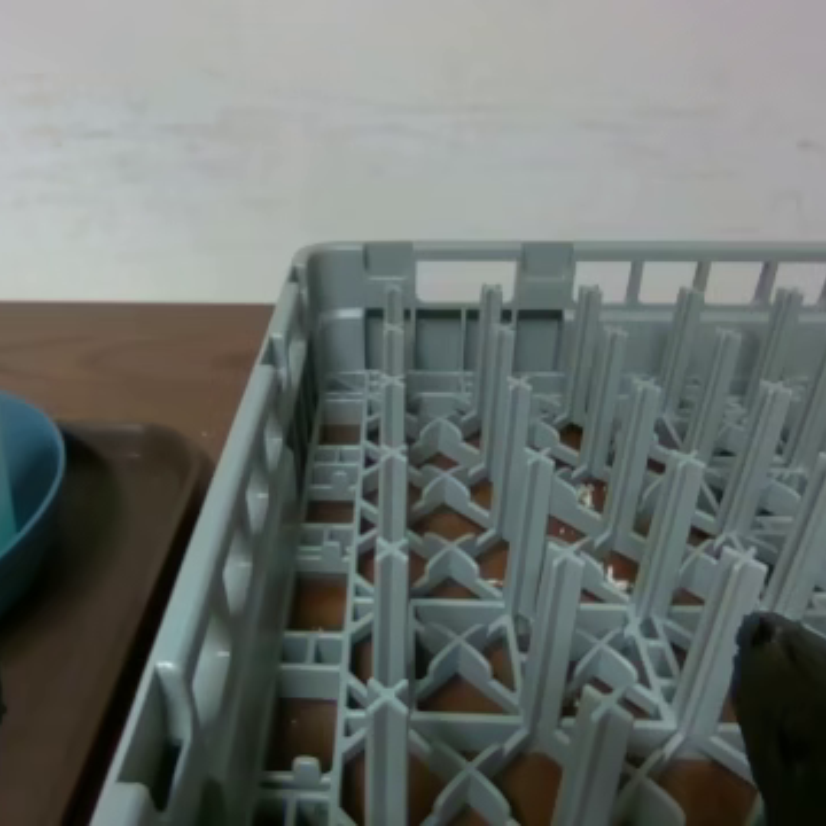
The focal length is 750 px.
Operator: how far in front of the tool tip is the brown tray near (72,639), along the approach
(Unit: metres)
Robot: About 0.177 metres
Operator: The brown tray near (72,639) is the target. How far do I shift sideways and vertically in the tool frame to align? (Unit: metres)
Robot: 0.120 metres left and 0.151 metres down
